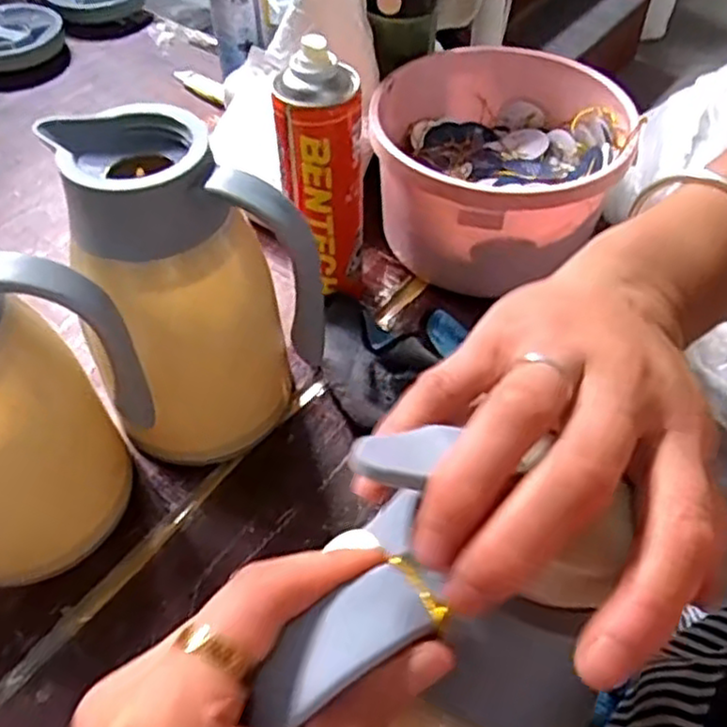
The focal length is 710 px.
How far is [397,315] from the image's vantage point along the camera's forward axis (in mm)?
639

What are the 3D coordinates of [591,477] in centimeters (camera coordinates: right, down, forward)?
(5.8, 2.9, 18.2)

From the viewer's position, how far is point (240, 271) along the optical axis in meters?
0.453

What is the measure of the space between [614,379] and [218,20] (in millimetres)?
763

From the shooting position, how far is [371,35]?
64.1cm

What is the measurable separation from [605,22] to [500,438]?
2320 mm

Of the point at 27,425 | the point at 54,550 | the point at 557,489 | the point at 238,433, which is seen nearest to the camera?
the point at 557,489

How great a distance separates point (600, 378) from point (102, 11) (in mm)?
1026

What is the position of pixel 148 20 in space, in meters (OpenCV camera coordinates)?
(-0.307, -0.491, 1.016)

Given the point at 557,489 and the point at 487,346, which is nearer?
the point at 557,489

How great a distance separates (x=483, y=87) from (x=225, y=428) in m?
0.417

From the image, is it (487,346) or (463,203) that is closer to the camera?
(487,346)

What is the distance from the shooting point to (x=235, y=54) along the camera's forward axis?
836 mm

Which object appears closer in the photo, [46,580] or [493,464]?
[493,464]

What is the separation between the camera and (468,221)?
55.3cm

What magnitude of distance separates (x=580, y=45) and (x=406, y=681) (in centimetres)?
236.3

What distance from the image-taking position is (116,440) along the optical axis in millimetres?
498

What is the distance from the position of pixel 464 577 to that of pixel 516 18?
2.196 meters

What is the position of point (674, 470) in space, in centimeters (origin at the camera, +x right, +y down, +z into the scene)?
(8.9, 3.1, 20.3)

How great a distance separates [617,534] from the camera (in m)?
0.198

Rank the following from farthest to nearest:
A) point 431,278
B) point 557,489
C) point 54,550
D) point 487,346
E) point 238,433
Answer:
point 431,278, point 238,433, point 54,550, point 487,346, point 557,489

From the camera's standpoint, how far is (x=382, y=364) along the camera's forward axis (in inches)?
22.81

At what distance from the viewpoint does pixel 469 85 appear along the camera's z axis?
69.3cm
